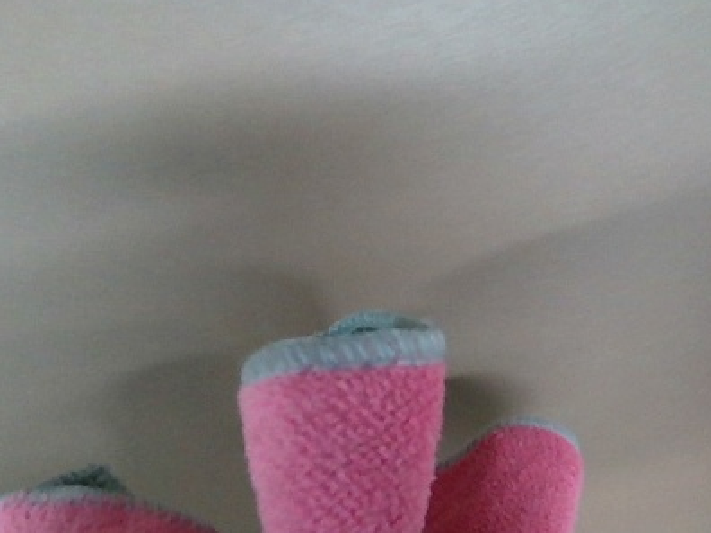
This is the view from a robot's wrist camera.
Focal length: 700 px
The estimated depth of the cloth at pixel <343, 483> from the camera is 10.4 cm.
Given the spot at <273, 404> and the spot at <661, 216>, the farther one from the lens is the spot at <661, 216>.
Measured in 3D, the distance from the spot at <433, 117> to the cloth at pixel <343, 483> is 16.0 cm.
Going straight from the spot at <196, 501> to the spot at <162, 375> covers 5.6 cm.
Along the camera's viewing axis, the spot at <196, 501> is 27.8 cm out.
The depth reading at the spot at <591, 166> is 23.9 cm.
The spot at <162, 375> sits 26.4 cm from the camera.
